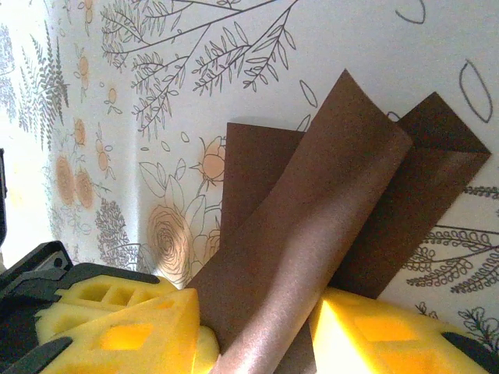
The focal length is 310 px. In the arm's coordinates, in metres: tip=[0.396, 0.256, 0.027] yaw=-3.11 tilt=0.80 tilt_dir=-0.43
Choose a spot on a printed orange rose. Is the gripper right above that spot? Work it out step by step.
Printed orange rose: at (65, 177)
Where the gripper would land: (259, 300)
Error right in the picture ≈ -0.212 m
Error up in the picture ≈ 0.029 m
Picture right, in the arm's axes = (cos(yaw), sin(yaw)) = (cos(-3.11), sin(-3.11)) = (-1.000, -0.032)
Picture up, in the arm's axes = (-sin(yaw), cos(yaw)) = (0.032, -1.000)
Move = error right × picture right + error up × picture up = -0.212 × (-1.000, -0.032) + 0.029 × (0.032, -1.000) = (0.213, -0.022) m
Goal = tip + move = (0.396, 0.256) + (0.213, -0.022) = (0.609, 0.234) m
Distance to move = √(0.213² + (-0.022)²) = 0.214 m
Lined up (within 0.02 m)? 0.214 ≥ 0.02, so no
